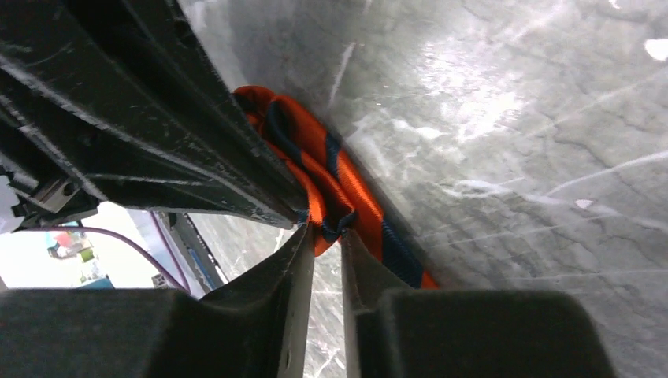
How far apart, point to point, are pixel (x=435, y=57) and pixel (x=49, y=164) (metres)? Approx. 0.147 m.
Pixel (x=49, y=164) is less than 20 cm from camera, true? Yes.
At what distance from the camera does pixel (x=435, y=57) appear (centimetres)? Approx. 9.7 cm.
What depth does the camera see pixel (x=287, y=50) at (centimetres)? Approx. 14.6 cm.
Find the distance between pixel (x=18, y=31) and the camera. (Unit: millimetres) Approx. 79 mm.
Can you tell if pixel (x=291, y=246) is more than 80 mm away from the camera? Yes.
